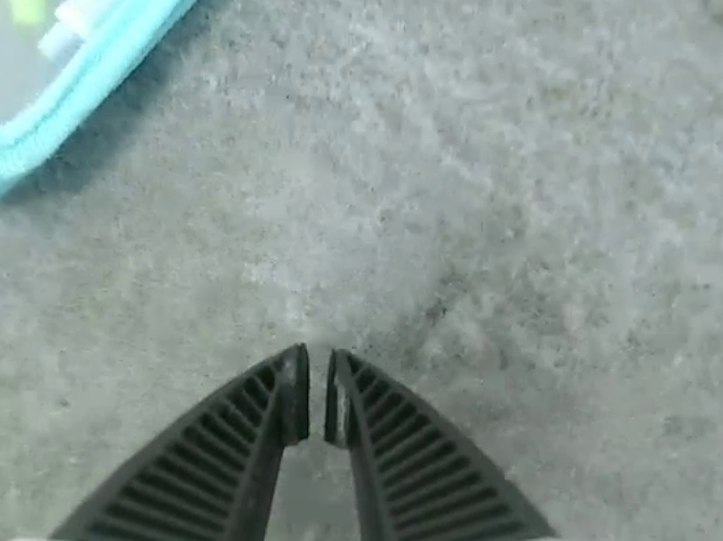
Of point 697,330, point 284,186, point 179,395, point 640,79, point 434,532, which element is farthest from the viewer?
point 640,79

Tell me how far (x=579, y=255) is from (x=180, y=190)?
137mm

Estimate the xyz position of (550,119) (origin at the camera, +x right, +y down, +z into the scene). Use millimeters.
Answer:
(72, -58, 233)

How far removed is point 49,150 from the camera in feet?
0.54

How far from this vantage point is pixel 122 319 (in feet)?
0.54

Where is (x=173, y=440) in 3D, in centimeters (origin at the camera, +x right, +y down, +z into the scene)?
(-2.9, 2.7, 9.7)

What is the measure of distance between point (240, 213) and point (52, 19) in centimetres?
7.9

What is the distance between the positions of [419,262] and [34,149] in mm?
115

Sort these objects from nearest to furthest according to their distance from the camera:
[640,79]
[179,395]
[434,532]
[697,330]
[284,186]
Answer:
[434,532]
[179,395]
[284,186]
[697,330]
[640,79]

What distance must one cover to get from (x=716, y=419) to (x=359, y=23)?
19.0 centimetres

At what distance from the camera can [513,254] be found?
0.21 metres

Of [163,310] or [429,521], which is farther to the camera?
[163,310]

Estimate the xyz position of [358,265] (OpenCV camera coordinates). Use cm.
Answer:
(-0.1, -0.2, 19.2)

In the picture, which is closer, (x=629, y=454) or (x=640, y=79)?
(x=629, y=454)

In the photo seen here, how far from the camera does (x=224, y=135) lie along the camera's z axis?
0.19 metres

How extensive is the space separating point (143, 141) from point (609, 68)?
0.18 m

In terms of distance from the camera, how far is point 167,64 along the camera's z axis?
191 mm

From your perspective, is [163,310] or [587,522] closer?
[163,310]

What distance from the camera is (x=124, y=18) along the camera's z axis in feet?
0.59

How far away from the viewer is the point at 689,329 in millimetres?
227

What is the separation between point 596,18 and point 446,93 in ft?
0.28

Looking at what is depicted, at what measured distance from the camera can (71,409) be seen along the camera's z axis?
15.6 centimetres

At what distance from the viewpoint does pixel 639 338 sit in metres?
0.22
